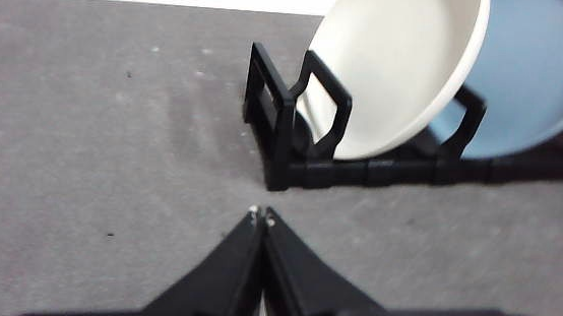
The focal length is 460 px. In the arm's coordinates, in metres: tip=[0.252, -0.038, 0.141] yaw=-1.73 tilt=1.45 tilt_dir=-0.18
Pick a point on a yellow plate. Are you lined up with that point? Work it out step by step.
Yellow plate: at (401, 42)
Where the gripper would land if lowered straight down: below the picture
Offset right in the picture ≈ 0.124 m
Offset up in the picture ≈ 0.284 m
Picture right, in the arm's axes = (cos(yaw), sin(yaw)) = (cos(-1.73), sin(-1.73)) = (-0.159, -0.987)
Picture up, in the arm's axes = (-sin(yaw), cos(yaw)) = (0.987, -0.159)
Move = offset right × picture right + offset up × picture up = 0.124 × (-0.159, -0.987) + 0.284 × (0.987, -0.159) = (0.261, -0.168) m
New position = tip + move = (0.252, -0.038) + (0.261, -0.168) = (0.513, -0.206) m
Distance to move = √(0.261² + (-0.168)²) = 0.310 m
Lined up (within 0.02 m)? 0.310 ≥ 0.02, so no
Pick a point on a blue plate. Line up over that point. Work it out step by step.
Blue plate: at (528, 58)
Where the gripper would land if lowered straight down: below the picture
Offset right in the picture ≈ 0.243 m
Offset up in the picture ≈ 0.291 m
Picture right, in the arm's axes = (cos(yaw), sin(yaw)) = (cos(-1.73), sin(-1.73)) = (-0.159, -0.987)
Picture up, in the arm's axes = (-sin(yaw), cos(yaw)) = (0.987, -0.159)
Move = offset right × picture right + offset up × picture up = 0.243 × (-0.159, -0.987) + 0.291 × (0.987, -0.159) = (0.249, -0.286) m
New position = tip + move = (0.252, -0.038) + (0.249, -0.286) = (0.501, -0.324) m
Distance to move = √(0.249² + (-0.286)²) = 0.379 m
Lined up before the move (within 0.02 m)? 0.379 ≥ 0.02, so no
